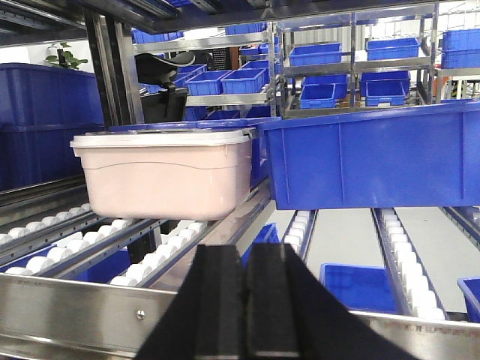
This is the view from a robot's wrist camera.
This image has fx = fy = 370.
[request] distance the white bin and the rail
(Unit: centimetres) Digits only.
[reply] 28.2
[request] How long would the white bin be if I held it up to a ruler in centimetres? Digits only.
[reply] 29.6
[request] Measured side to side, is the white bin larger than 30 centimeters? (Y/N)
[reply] N
